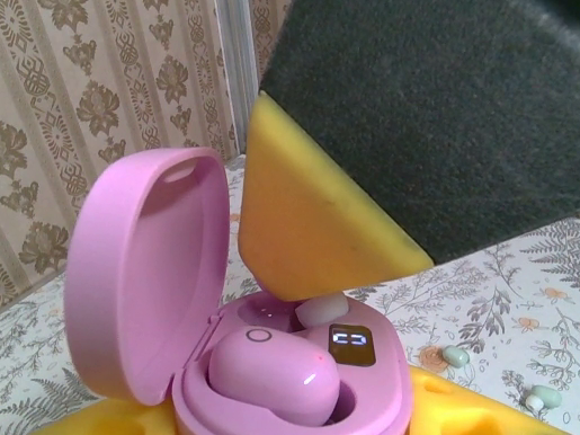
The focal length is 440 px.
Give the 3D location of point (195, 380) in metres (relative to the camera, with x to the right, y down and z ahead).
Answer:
(-0.014, 0.025, 0.066)

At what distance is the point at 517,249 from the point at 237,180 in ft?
1.391

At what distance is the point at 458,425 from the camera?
6.8 cm

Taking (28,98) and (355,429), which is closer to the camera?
(355,429)

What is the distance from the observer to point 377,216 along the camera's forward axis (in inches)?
2.41

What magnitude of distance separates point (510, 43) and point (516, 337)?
0.421m

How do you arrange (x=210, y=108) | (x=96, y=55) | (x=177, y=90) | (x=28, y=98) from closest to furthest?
(x=28, y=98) → (x=96, y=55) → (x=177, y=90) → (x=210, y=108)

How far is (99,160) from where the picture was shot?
1.993 ft

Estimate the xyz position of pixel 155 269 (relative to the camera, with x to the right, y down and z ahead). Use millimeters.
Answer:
(-24, 10, 79)

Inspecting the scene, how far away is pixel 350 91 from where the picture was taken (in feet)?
0.193

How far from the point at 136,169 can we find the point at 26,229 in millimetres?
568

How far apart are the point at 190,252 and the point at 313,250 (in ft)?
0.109

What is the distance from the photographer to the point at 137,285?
0.237 ft

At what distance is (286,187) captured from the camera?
67 millimetres

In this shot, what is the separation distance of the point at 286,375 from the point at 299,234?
22mm

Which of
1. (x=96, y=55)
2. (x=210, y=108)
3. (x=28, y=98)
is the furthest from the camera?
(x=210, y=108)

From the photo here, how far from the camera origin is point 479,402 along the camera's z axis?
70 mm

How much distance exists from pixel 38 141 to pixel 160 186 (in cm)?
54.1

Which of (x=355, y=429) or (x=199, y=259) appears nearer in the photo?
(x=355, y=429)

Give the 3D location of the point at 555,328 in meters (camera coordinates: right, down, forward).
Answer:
(0.251, 0.105, 0.412)

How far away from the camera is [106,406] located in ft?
0.229

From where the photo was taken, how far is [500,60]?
2.06 inches
